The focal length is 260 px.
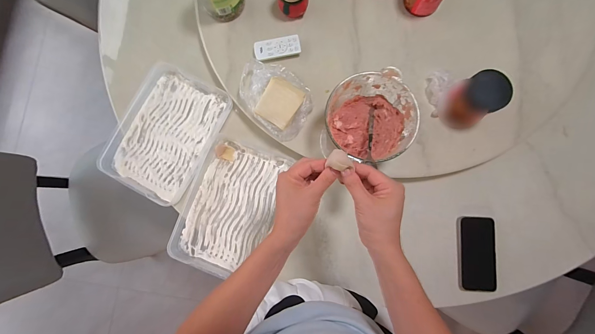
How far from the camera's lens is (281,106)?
564 millimetres

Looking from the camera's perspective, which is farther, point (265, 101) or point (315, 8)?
point (315, 8)

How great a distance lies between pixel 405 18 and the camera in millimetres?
622

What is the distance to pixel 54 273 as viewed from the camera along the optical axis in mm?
824

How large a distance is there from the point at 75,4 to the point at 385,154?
90.5 cm

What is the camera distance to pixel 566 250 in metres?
0.595

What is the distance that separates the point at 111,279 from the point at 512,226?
5.735 feet

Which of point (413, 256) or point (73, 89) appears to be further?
point (73, 89)

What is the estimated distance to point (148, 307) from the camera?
1.445 meters

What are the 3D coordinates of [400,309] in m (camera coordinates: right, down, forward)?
(0.129, 0.180, 0.330)

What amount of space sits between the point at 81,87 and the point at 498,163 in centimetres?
211.4

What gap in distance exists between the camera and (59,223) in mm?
1462

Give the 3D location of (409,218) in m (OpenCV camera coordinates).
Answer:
(0.282, 0.129, 0.658)

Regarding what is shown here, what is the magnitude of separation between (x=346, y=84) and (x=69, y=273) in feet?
5.597

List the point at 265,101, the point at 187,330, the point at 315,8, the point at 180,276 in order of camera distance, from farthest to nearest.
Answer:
the point at 180,276 → the point at 315,8 → the point at 265,101 → the point at 187,330

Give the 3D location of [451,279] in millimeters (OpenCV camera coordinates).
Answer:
(351, 258, 599)

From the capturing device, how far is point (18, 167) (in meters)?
0.840

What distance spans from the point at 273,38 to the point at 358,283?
23.67 inches

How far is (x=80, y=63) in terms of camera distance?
5.232 ft

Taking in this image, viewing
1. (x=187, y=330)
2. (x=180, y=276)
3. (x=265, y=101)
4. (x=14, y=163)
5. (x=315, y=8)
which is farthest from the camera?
(x=180, y=276)

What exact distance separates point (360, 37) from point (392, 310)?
0.576 metres

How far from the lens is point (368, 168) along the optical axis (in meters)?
0.349
